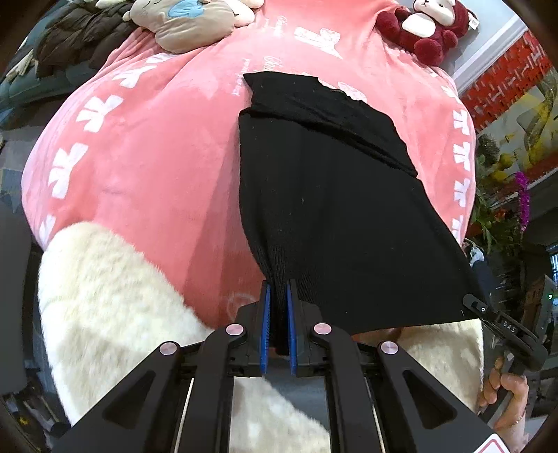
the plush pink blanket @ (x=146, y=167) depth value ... 274mm
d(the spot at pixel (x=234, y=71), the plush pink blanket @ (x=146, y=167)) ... 312mm
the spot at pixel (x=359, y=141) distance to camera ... 347mm
